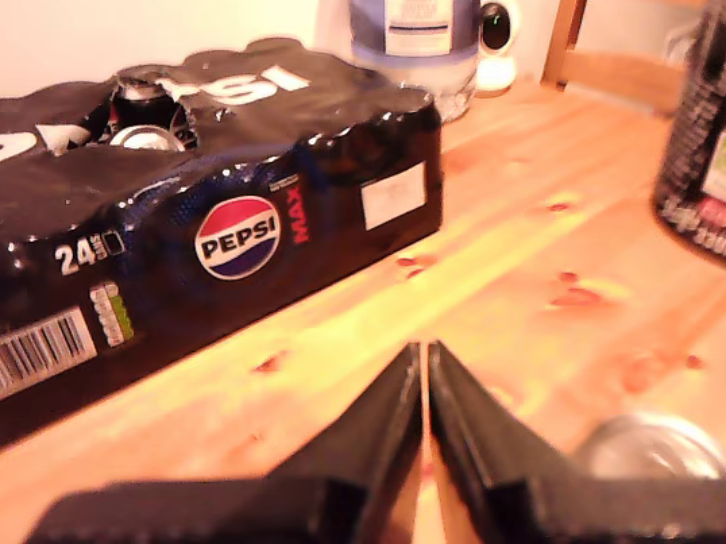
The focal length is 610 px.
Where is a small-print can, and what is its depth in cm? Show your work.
Pixel: (153, 138)
Edges: (115, 135), (179, 140)
Size in pixels = sqrt((179 - 115)**2 + (140 - 135)**2) = 64 px
Actual size ~ 4.9 cm
Distance = focal length * actual size / size in pixels = 610 * 4.9 / 64 = 46.7 cm
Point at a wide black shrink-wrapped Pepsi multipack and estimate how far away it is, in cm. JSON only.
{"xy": [116, 254], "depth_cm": 34.8}
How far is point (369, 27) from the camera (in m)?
0.656
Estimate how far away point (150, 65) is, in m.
0.539
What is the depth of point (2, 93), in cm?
52.1
